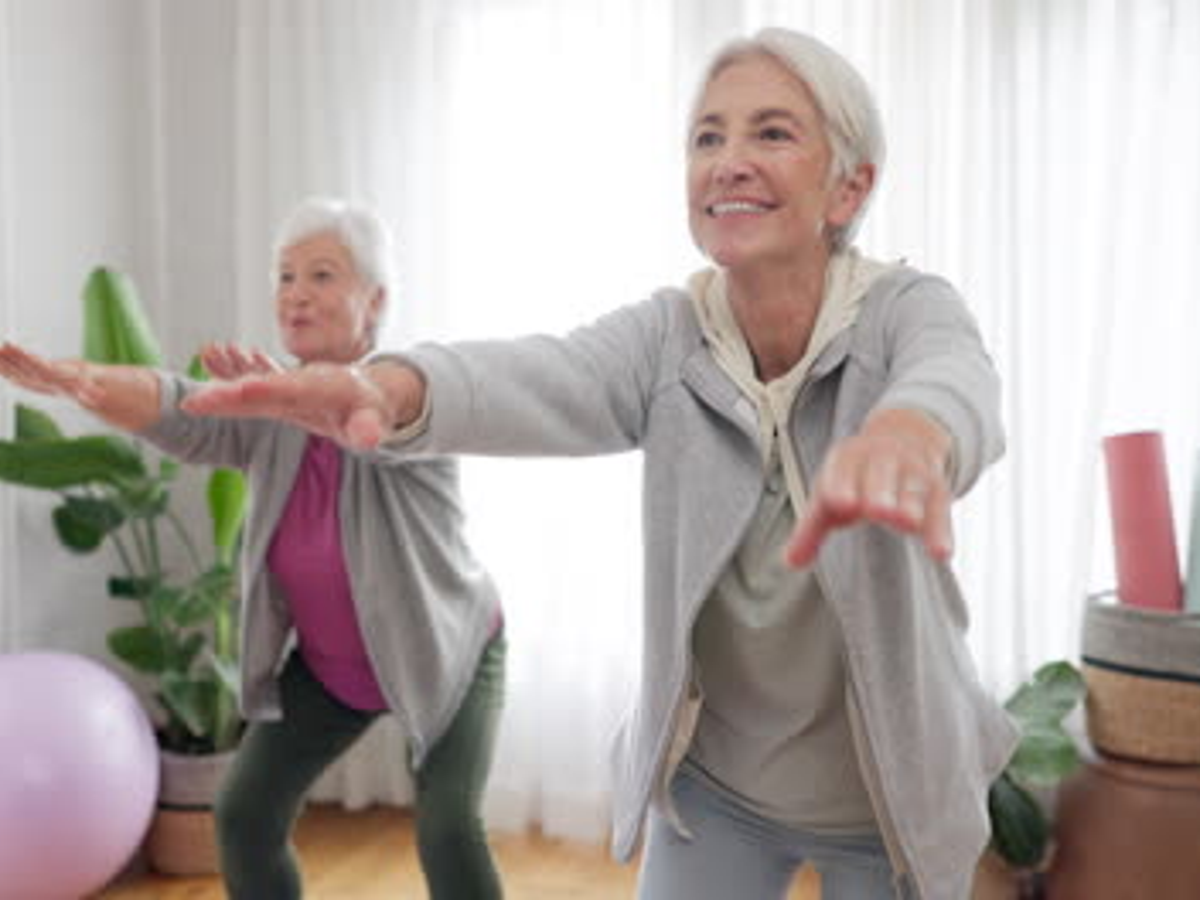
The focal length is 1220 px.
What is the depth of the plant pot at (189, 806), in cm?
293.2
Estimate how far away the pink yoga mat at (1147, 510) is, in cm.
245.1
